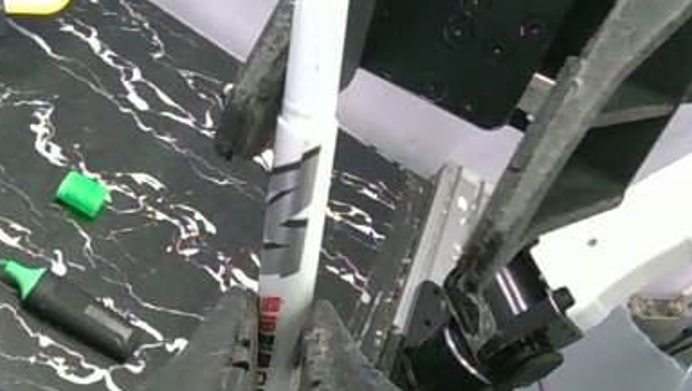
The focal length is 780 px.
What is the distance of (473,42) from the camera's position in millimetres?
186

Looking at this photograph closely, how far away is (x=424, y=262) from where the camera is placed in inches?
28.07

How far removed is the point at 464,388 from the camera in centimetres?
56.0

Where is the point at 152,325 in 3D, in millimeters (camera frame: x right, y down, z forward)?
(-130, 87, 513)

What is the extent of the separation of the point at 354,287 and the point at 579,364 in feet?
0.780

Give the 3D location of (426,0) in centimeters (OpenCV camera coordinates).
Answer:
(1.8, -4.5, 18.5)

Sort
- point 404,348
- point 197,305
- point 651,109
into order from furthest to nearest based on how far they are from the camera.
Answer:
point 404,348 > point 197,305 > point 651,109

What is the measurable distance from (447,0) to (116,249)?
1.338ft

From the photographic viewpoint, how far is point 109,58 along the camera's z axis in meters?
0.668

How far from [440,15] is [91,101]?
1.623 feet

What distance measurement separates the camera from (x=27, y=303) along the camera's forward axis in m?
0.470

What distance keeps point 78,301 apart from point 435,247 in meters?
0.360

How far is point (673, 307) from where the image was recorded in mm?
839

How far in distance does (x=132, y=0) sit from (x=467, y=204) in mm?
388

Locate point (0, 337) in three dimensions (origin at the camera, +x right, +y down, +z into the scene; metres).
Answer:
(-0.206, 0.085, 0.449)

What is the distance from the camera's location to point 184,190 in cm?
61.3

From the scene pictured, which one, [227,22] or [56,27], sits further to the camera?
[227,22]

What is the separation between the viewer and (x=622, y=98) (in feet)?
0.526

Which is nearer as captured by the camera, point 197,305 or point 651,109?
point 651,109

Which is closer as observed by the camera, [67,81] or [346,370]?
[346,370]

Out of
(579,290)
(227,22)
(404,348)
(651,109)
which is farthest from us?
(227,22)

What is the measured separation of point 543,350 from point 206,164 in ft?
0.999

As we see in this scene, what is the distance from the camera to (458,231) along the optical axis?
0.772 m
